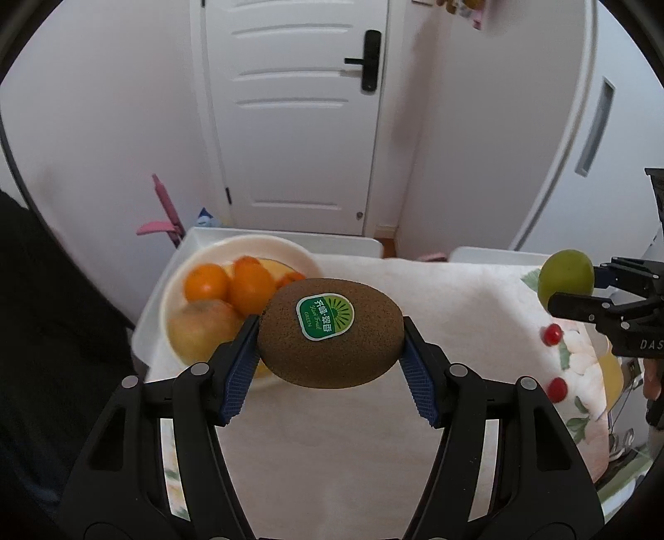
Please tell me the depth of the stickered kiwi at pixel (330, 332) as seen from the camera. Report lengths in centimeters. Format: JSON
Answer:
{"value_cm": 8.2}
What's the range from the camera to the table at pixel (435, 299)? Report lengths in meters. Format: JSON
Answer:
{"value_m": 0.303}
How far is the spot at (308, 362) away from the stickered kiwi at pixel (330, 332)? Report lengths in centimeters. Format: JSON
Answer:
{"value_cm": 1.3}
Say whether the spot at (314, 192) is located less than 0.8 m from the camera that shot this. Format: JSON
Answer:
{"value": false}
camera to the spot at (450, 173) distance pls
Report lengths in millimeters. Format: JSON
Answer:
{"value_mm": 706}
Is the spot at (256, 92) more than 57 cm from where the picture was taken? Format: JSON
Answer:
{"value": true}
